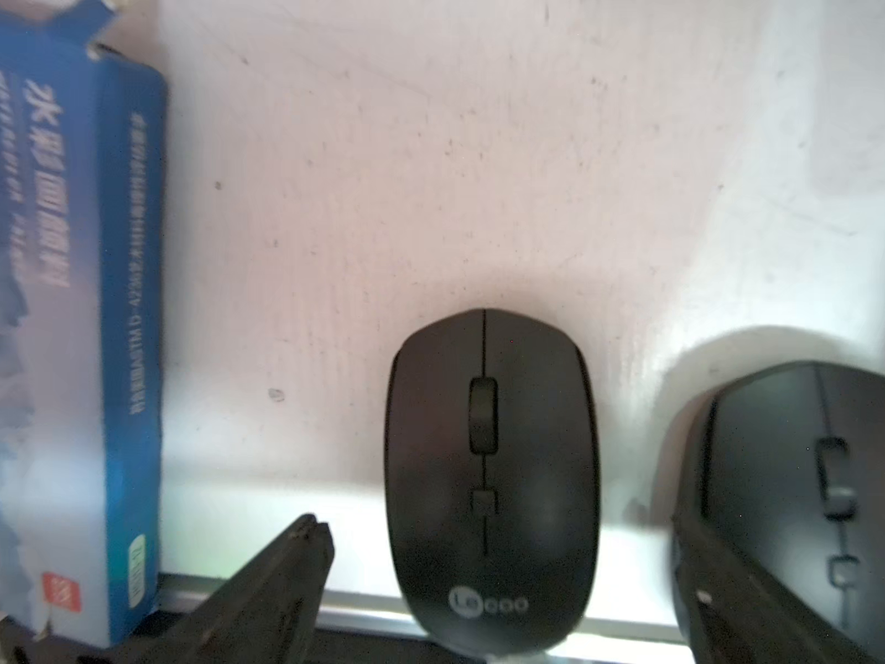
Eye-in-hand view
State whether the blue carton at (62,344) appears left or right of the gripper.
For the blue carton at (62,344), it's left.
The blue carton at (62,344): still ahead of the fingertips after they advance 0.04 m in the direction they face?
No.
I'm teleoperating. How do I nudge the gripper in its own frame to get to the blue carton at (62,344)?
Shift 0.123 m left, 0.036 m up and 0.030 m forward.
